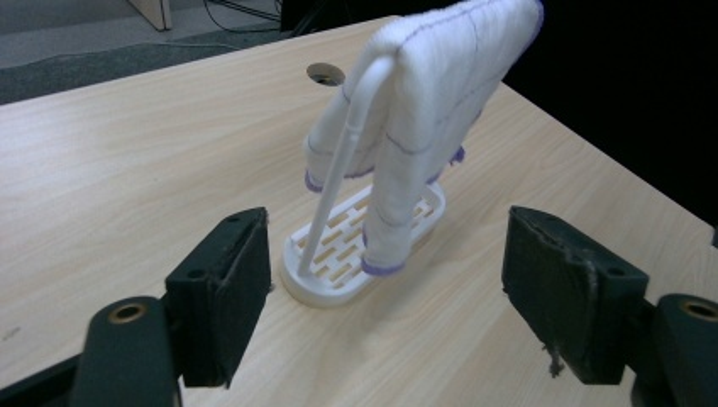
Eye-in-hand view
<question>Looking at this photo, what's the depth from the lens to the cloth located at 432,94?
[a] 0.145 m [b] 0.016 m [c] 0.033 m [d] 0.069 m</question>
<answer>[a] 0.145 m</answer>
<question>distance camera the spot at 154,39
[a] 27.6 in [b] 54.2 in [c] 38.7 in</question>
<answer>[b] 54.2 in</answer>
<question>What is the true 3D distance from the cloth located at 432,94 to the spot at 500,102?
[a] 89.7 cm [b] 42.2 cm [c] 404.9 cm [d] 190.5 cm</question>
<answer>[b] 42.2 cm</answer>
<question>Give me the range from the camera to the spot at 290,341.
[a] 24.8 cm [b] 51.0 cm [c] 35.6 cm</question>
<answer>[a] 24.8 cm</answer>
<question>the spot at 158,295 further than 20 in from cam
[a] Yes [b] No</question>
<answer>[b] No</answer>
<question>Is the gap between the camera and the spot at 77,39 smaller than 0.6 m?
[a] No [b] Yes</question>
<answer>[a] No</answer>
